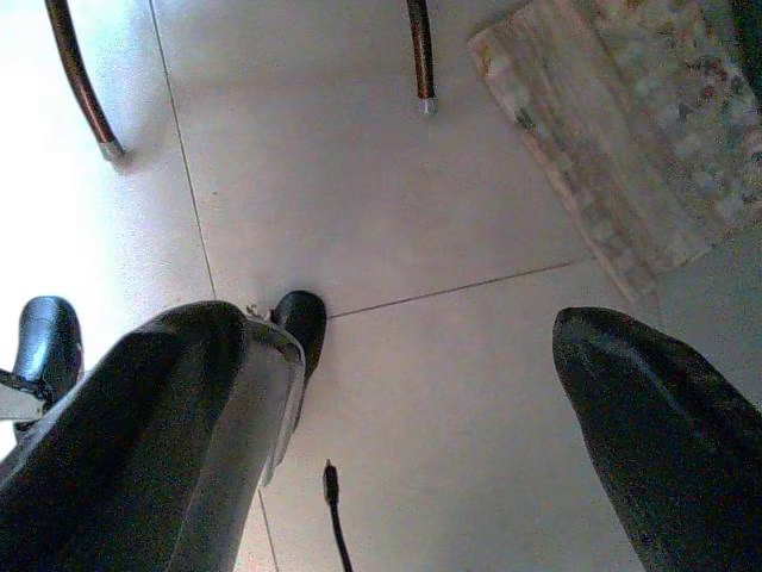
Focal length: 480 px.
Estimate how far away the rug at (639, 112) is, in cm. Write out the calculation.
Physical size ≈ 31.1 cm
Endpoints: (547, 172), (737, 50)
Apparent size = √((737 - 547)² + (172 - 50)²) = 226 px
Depth = focal length · physical size / apparent size = 480 · 31.1 / 226 = 66.1 cm
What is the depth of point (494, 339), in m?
0.641
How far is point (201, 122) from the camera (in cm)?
59.6
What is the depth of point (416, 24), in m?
0.552
